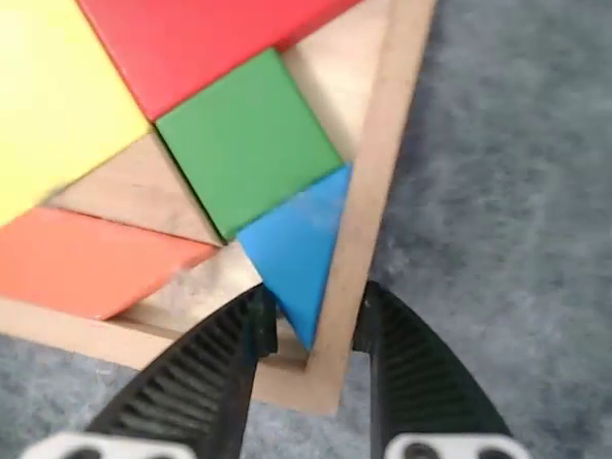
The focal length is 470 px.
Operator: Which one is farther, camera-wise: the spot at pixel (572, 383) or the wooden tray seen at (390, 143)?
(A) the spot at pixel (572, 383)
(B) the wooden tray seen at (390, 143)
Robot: A
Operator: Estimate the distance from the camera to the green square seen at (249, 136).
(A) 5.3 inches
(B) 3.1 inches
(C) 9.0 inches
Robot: A
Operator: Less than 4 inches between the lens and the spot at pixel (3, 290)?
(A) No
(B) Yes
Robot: A
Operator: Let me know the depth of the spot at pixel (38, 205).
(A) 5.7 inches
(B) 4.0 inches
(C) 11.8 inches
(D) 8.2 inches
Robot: A
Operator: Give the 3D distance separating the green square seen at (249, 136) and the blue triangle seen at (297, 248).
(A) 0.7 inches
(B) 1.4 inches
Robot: B
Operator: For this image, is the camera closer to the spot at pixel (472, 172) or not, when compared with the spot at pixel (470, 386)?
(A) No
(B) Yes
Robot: A
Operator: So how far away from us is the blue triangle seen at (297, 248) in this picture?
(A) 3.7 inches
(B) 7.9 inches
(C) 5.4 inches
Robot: C
